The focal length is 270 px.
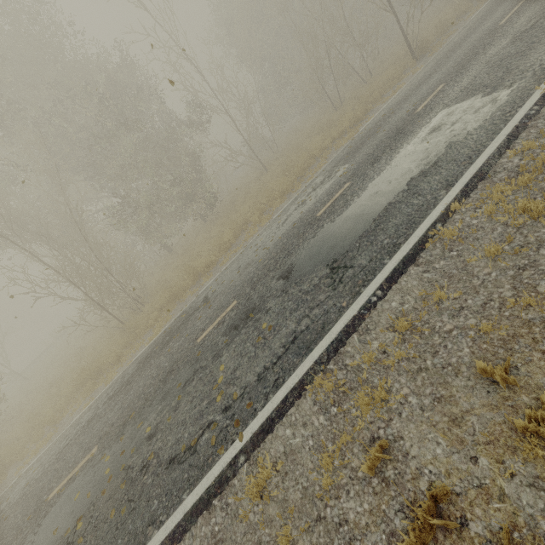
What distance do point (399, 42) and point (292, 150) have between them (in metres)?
15.0

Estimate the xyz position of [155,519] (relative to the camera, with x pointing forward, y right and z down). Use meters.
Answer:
(4.14, -1.78, 3.76)

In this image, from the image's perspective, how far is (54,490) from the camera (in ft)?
21.8

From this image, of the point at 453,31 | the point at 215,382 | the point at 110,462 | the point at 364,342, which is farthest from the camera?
the point at 453,31

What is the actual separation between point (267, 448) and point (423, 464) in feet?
6.84

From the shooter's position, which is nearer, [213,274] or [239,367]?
[239,367]

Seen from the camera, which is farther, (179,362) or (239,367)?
(179,362)

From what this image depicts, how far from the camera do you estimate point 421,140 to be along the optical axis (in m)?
7.22

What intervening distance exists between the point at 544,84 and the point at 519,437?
6.97 meters

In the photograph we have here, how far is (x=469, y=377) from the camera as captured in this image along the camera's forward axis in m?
2.95

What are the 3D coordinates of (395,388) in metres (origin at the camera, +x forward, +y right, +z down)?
(3.38, 1.53, 1.44)

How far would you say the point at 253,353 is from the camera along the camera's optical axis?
5.43 meters

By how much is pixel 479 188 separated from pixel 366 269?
2.42 m

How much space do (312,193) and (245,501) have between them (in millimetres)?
8980

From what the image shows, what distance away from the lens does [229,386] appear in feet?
17.1

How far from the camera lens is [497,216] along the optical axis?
422 cm

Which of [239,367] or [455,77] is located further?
[455,77]

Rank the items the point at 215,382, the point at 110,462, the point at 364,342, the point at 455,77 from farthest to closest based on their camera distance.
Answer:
the point at 455,77 → the point at 110,462 → the point at 215,382 → the point at 364,342

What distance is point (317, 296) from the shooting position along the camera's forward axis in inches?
213

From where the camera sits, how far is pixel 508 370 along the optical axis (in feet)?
9.03

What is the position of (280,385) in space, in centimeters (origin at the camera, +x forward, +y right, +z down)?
(444, 13, 184)

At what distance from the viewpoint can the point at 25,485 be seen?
8.12 metres

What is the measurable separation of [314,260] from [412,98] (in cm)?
859
